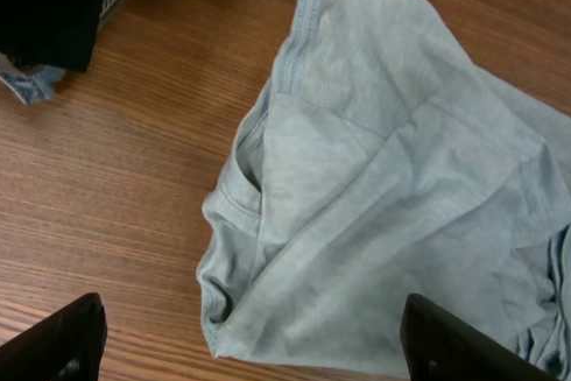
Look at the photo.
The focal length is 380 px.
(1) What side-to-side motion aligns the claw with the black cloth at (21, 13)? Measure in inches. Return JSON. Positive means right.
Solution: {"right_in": -2.7}
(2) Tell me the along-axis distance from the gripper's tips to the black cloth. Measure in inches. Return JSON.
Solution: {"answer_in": 1.9}
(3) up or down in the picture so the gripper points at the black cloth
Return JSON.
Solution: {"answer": "up"}
